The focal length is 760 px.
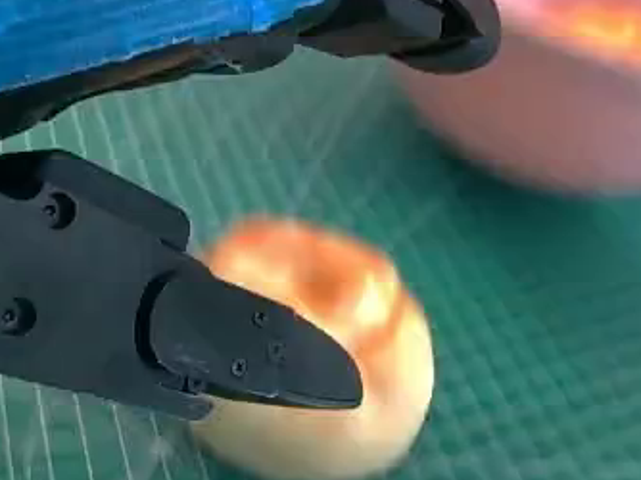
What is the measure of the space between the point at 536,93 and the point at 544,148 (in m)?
0.03

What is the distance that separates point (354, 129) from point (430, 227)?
6.4cm

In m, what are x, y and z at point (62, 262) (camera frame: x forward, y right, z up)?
(0.087, -0.029, -0.002)

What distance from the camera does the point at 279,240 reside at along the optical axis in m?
0.21

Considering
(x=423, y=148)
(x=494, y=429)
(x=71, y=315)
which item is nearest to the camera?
(x=71, y=315)

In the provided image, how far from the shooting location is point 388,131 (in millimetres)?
337

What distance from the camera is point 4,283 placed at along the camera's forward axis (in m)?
0.08

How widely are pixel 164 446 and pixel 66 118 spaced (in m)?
0.15

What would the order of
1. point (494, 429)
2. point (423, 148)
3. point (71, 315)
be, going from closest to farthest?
point (71, 315) → point (494, 429) → point (423, 148)

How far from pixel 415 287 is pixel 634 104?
0.320 feet

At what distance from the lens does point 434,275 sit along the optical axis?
11.01 inches

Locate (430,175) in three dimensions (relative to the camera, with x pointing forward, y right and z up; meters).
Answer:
(0.320, 0.047, 0.028)

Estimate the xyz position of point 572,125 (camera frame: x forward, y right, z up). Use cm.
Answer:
(23.9, 8.1, 3.7)

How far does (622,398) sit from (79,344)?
0.22m

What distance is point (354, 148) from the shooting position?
1.063 ft

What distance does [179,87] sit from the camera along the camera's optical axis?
330 mm

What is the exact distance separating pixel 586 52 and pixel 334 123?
0.14 meters

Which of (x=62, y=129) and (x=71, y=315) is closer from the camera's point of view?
(x=71, y=315)

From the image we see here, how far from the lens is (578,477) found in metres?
0.23

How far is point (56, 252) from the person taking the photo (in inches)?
3.41

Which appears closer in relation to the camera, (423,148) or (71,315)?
(71,315)

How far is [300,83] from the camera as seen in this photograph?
0.35 metres
